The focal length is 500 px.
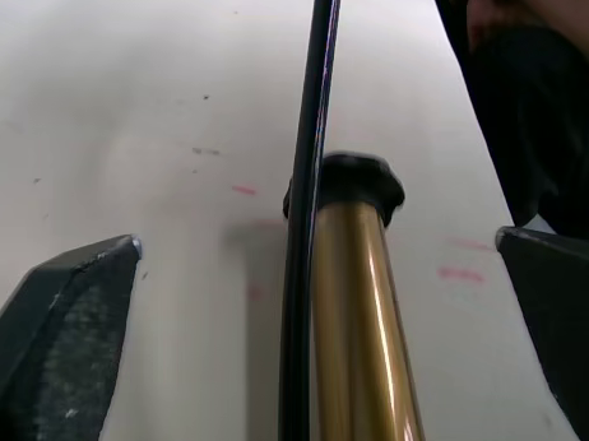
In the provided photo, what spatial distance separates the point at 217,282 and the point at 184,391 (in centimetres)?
4.2

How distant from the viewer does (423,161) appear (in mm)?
266

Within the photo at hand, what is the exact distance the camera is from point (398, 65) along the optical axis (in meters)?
0.338

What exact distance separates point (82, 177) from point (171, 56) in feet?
0.360

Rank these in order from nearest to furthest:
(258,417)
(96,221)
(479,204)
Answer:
(258,417), (96,221), (479,204)

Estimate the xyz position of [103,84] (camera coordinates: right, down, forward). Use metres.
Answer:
(-0.096, -0.068, 0.246)

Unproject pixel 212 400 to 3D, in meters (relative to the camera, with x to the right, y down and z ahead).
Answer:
(-0.024, 0.053, 0.149)

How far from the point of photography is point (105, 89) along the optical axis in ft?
0.795

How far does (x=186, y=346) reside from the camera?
0.159 m

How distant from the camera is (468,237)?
22.9 centimetres

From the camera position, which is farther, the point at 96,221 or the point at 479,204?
the point at 479,204

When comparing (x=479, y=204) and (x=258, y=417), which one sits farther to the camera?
(x=479, y=204)

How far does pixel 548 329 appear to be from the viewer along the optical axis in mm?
85

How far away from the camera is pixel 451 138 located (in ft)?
0.947

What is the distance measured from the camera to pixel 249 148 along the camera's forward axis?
0.236 m

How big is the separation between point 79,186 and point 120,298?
124mm

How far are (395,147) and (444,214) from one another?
0.051 metres

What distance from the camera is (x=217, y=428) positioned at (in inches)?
5.66

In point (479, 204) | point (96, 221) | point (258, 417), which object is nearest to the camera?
point (258, 417)

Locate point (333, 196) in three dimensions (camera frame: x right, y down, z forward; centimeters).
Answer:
(1.4, -0.8, 18.2)

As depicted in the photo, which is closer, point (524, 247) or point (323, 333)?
point (524, 247)

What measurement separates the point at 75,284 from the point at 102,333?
0.011 meters

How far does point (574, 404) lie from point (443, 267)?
135 mm
